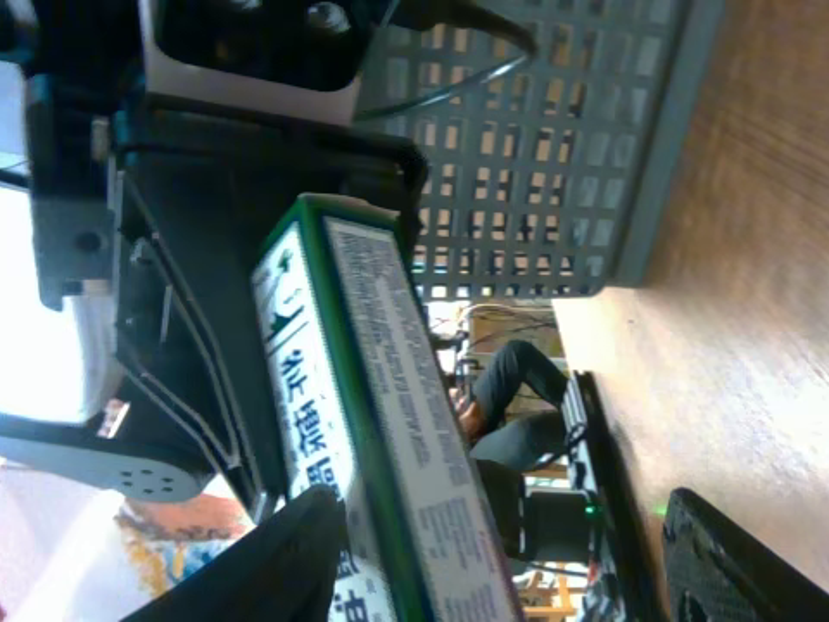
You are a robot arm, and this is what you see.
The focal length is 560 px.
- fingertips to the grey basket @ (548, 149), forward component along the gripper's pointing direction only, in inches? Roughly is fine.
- 15 inches
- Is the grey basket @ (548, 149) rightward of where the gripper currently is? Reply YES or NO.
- YES
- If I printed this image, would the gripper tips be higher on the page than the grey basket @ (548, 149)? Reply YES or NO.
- NO
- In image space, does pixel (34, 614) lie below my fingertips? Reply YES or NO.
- YES
